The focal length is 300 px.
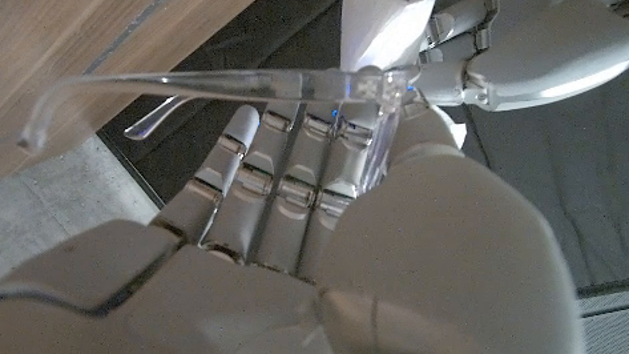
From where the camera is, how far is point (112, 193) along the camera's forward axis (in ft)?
2.485

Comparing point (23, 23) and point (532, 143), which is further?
point (532, 143)

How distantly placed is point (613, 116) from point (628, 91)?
0.127 ft

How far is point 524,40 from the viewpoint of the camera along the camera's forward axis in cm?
15.7

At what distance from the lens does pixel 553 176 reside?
1.996ft

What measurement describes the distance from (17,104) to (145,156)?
1.387 ft

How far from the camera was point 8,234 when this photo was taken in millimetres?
529

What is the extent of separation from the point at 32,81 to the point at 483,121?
0.689 meters

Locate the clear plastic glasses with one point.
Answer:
(208, 80)

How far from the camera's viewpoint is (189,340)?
51 millimetres

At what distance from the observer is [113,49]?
37.6 centimetres

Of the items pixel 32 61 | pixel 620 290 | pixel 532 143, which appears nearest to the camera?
pixel 32 61

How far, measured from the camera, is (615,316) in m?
0.903

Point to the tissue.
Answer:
[383,17]

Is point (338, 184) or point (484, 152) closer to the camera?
point (338, 184)

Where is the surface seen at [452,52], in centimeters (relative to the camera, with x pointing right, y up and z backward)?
(9.5, 7.9, -22.0)

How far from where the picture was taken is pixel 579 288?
692 millimetres

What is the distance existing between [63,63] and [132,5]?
105mm

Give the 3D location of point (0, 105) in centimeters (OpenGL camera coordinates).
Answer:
(-36.0, 7.5, -31.9)
